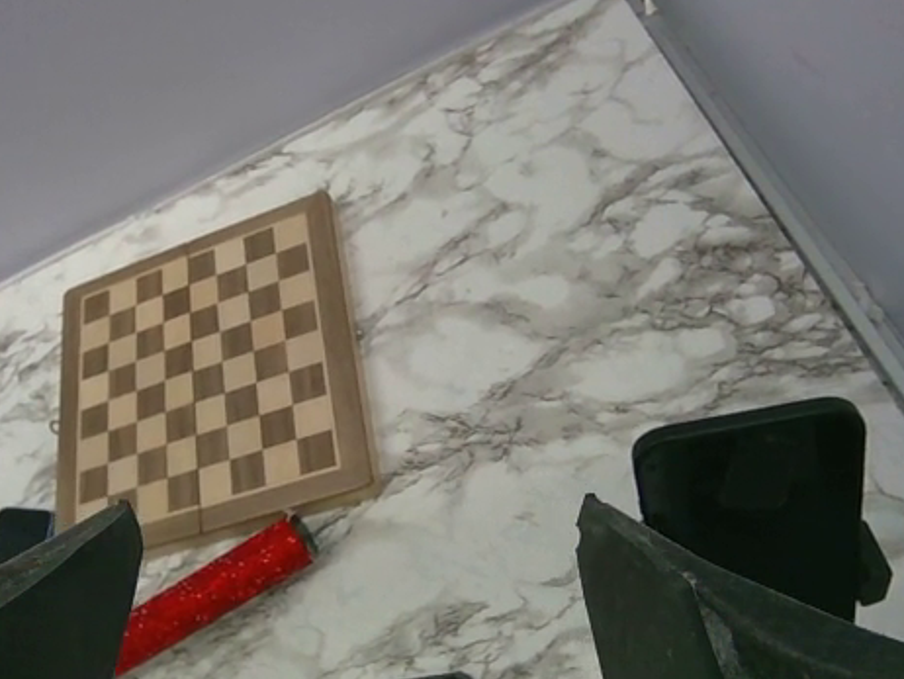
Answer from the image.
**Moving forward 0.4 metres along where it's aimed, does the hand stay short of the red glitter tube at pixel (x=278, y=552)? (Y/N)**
N

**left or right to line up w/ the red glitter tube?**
left

